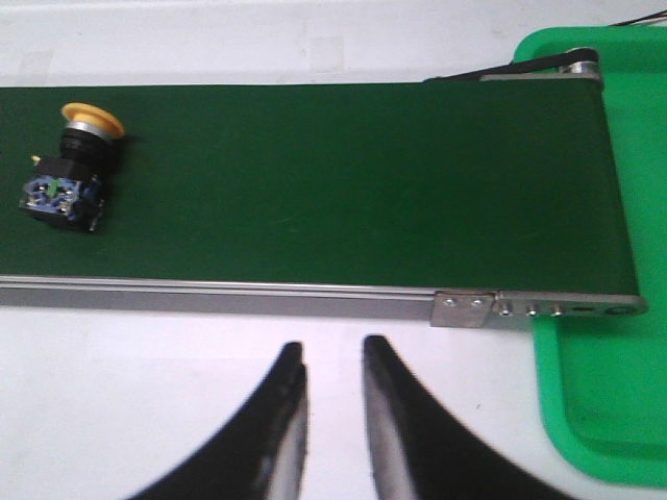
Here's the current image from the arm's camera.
Q: How far is the fingertip position from the green tray at pixel <600, 367>?
A: 11.0 in
